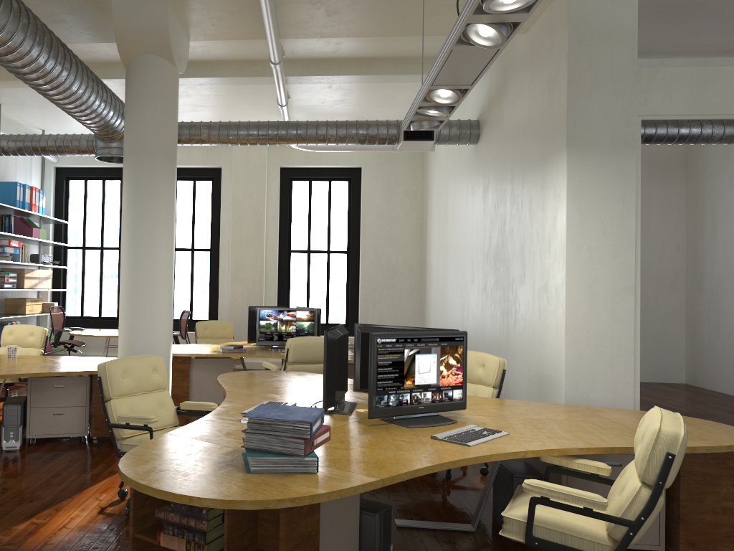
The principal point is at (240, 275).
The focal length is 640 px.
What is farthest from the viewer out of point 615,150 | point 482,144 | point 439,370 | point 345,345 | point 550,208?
point 482,144

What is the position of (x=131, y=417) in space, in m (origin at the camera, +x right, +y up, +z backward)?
(-0.72, -0.94, -4.19)

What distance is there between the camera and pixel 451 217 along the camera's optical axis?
9.64 meters

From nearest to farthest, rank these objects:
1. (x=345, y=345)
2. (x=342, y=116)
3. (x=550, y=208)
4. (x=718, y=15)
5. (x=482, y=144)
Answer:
(x=345, y=345)
(x=550, y=208)
(x=718, y=15)
(x=482, y=144)
(x=342, y=116)

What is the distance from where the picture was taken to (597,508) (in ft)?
8.95

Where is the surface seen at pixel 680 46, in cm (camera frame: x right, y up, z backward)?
(509, 264, -734)

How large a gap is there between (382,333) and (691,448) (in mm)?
1723

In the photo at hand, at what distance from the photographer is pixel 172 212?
20.0ft

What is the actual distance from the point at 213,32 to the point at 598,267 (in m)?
4.21

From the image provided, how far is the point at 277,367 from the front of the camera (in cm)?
714

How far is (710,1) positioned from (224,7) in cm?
475

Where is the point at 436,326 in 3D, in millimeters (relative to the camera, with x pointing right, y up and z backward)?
(3280, -857, -10629)

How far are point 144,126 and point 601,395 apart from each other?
15.0ft

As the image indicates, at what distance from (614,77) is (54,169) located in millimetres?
10514

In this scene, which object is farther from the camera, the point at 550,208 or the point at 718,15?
the point at 718,15

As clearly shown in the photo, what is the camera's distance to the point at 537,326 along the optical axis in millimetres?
5858

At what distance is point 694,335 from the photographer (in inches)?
444

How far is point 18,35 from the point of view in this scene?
16.1ft

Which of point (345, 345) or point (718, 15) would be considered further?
point (718, 15)

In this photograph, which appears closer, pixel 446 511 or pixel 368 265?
pixel 446 511

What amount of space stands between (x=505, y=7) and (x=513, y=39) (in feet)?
14.1

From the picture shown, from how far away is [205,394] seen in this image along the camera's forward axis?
314 inches

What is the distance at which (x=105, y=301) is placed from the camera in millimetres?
18677
